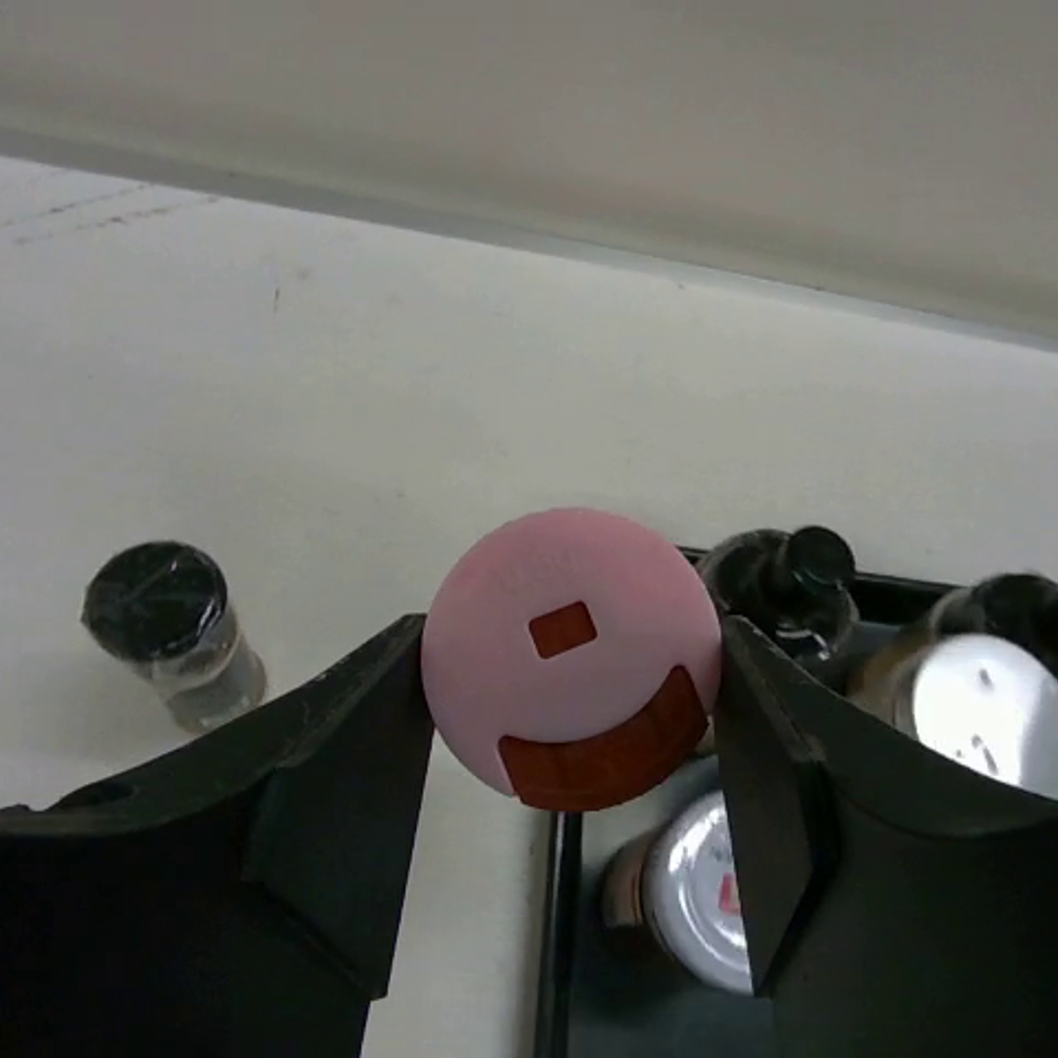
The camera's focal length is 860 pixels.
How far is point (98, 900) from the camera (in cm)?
5.5
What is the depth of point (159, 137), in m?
0.475
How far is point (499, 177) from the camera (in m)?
0.497
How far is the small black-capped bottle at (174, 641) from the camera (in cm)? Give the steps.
Physical size: about 3.7 cm
Endpoints: (140, 675), (226, 590)
Size in pixels = sqrt((226 - 140)^2 + (675 - 590)^2) = 121 px
Depth = focal length * physical size / size in pixels = 860 * 3.7 / 121 = 26.3 cm
